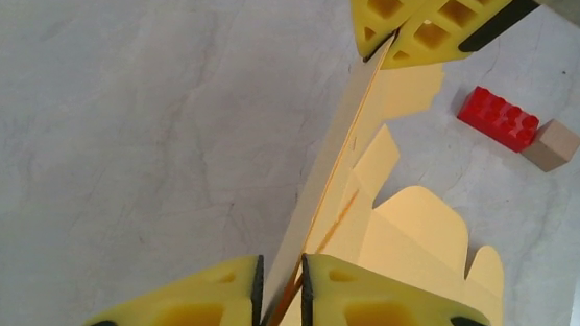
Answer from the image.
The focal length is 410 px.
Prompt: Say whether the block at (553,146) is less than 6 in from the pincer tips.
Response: no

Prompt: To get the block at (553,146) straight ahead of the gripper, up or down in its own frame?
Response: down

